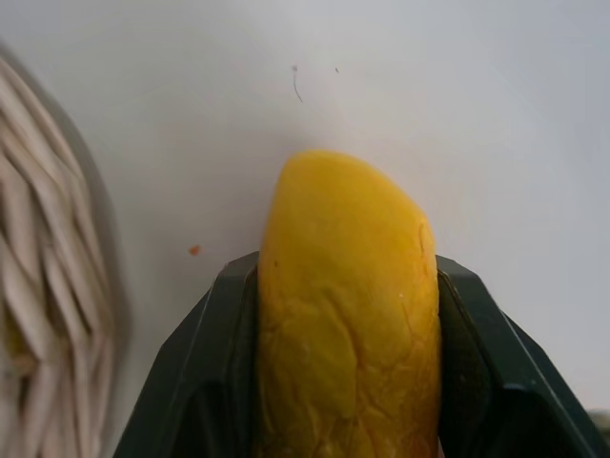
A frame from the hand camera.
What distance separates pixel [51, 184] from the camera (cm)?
9.1 centimetres.

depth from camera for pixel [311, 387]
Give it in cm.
The depth is 6.1 centimetres.

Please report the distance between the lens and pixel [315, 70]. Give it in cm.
Approximately 10.9 centimetres.

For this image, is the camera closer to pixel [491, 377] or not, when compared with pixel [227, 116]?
yes

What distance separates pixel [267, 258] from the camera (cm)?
About 7.2 centimetres.

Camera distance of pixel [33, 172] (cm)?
Around 8.9 centimetres.

